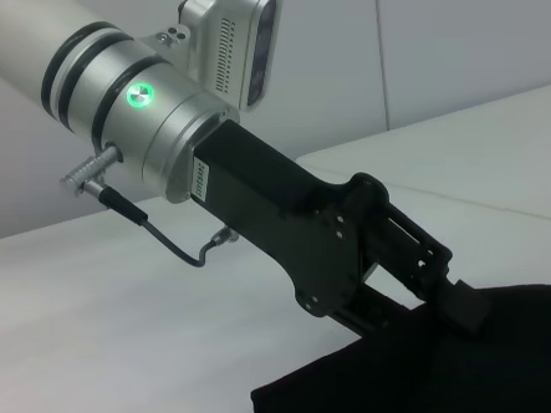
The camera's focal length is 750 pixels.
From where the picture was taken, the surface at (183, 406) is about 39.5 cm away.
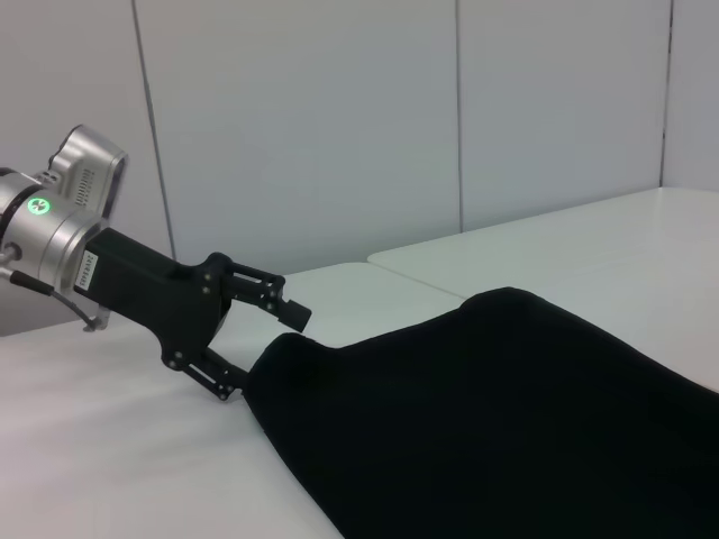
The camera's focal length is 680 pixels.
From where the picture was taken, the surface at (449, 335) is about 57.6 cm away.
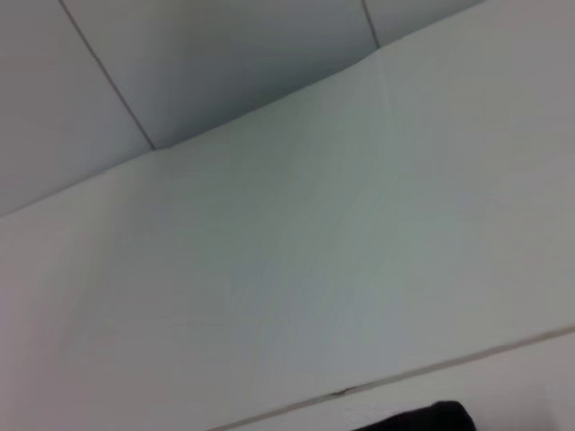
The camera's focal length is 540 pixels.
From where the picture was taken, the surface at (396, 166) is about 50.6 cm away.
